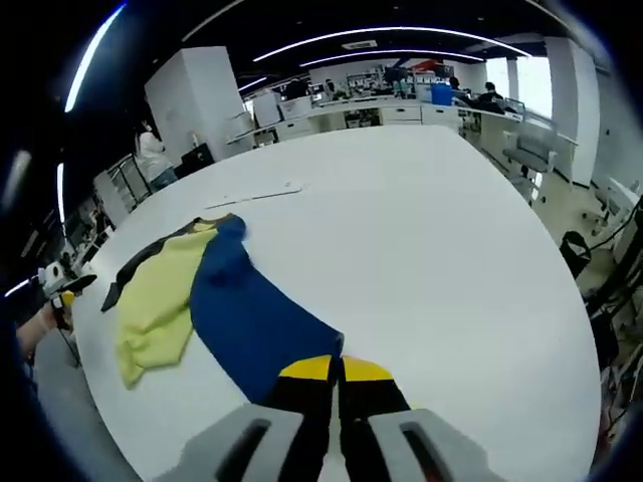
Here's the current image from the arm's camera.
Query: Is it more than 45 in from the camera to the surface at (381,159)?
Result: nope
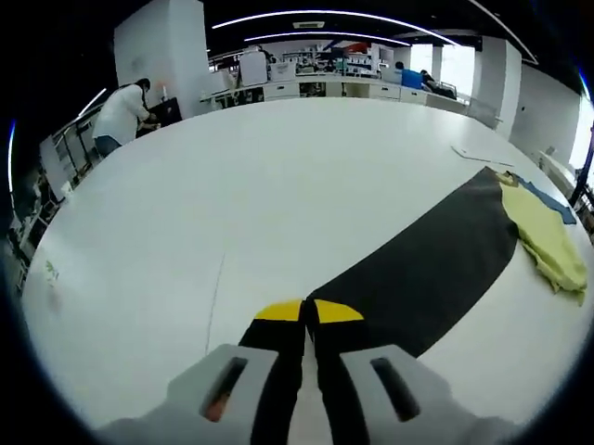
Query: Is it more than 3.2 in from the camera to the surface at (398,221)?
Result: yep
